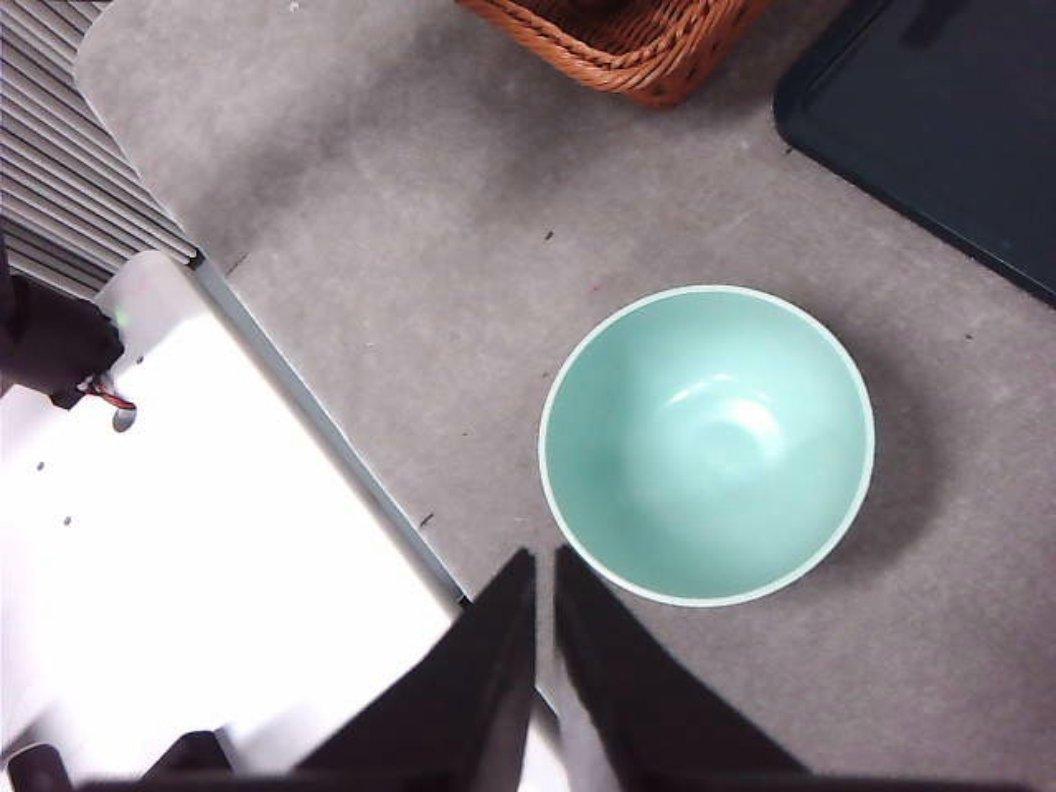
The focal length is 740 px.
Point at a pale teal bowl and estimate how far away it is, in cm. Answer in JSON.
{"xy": [705, 433], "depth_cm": 32.3}
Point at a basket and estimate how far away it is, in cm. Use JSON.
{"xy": [650, 50], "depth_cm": 31.9}
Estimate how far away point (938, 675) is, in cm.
26.5
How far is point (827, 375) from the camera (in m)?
0.28
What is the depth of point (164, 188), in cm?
51.4
